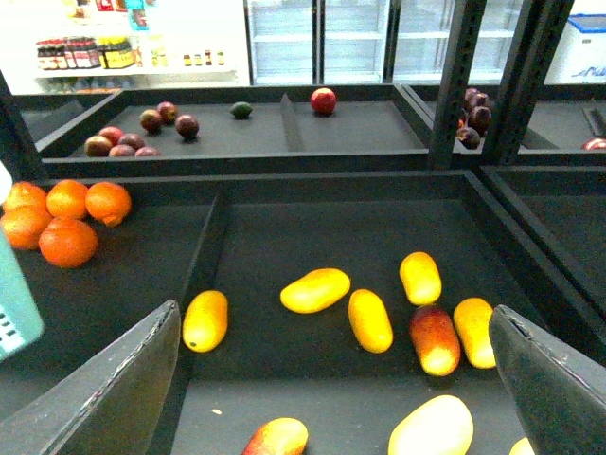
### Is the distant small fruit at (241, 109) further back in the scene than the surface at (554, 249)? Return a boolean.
True

